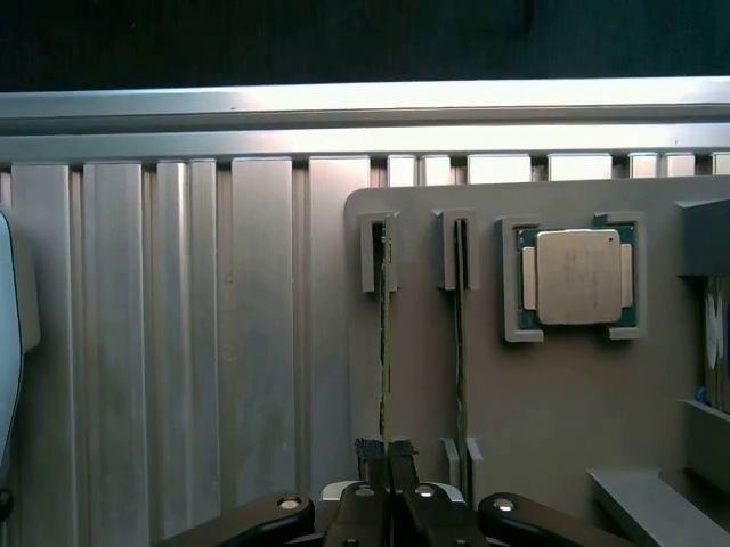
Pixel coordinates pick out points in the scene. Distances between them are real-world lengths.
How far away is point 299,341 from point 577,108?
18.2 centimetres

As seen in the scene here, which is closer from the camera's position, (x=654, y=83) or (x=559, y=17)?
(x=654, y=83)

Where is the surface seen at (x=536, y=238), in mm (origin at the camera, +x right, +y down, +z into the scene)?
(78, -18, 203)

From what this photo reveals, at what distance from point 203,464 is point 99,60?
3.973ft

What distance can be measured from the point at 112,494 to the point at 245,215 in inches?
6.49

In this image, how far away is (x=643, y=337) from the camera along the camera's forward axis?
214 mm

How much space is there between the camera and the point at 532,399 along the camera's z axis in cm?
21.7

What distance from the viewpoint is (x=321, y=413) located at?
22.9 cm

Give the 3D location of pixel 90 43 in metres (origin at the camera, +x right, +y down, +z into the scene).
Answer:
(-0.675, -0.581, 1.096)

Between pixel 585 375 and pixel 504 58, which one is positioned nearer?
pixel 585 375

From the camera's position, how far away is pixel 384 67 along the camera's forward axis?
107.5 cm

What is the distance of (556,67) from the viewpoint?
41.99 inches

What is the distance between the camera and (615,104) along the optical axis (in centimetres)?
22.0

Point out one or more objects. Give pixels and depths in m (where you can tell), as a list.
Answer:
- ram [381, 343]
- CPU chip [577, 277]: 0.201 m
- grey holder [548, 386]: 0.217 m

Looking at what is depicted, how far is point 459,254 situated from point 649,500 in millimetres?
136

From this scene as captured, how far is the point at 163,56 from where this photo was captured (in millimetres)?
1091

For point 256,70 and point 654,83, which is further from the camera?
point 256,70

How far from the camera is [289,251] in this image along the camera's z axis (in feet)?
0.755
